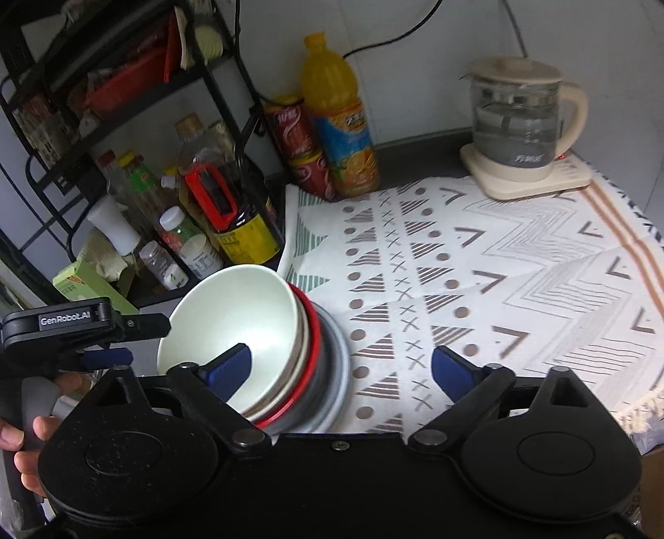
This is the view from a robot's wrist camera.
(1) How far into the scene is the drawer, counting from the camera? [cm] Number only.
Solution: Drawer not found.
(2) Where in the image can you see a pale green bowl?
Solution: <236, 319>
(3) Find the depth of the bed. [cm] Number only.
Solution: Bed not visible.
(4) Give a pixel on an orange juice bottle, and its distance along the optical axis in cm.
Solution: <338, 120>, 39.7cm
